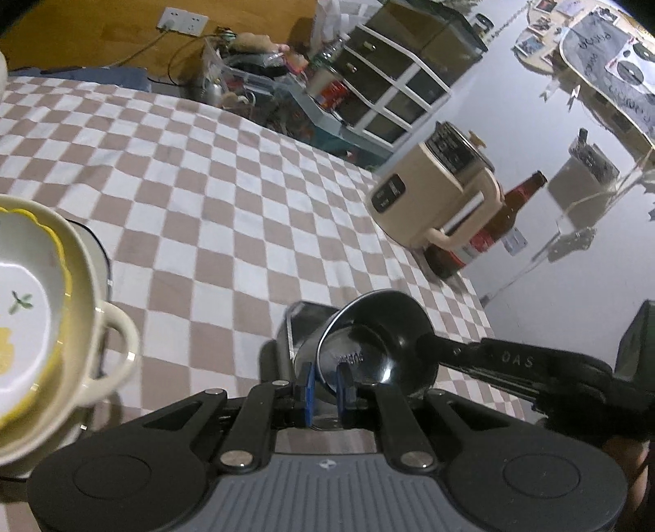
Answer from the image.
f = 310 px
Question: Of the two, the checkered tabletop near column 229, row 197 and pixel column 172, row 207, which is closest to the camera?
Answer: pixel column 172, row 207

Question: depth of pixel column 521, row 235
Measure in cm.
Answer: 63.4cm

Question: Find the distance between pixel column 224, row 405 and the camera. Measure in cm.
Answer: 8.9cm

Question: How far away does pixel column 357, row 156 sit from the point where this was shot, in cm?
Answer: 87.4cm

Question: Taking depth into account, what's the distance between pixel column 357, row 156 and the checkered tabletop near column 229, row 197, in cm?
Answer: 66.2cm

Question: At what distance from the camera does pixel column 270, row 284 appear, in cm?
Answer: 30.4cm

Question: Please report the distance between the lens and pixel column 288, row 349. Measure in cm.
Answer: 22.3cm

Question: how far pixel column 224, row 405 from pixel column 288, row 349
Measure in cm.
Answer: 13.4cm

